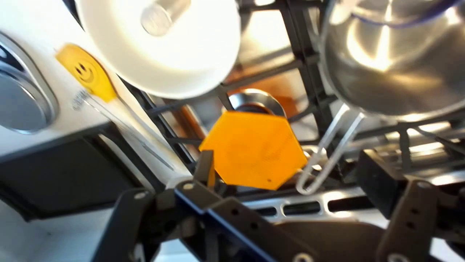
Distance of the whole coaster from the lens?
46.5 cm
Let's figure out how wide the whole coaster is.
18.1 cm
